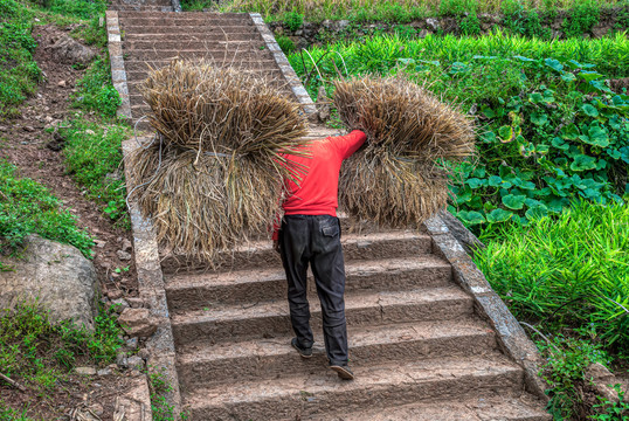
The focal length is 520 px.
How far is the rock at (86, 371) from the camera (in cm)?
314.6
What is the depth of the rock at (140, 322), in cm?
347.7
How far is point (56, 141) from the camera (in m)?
5.605
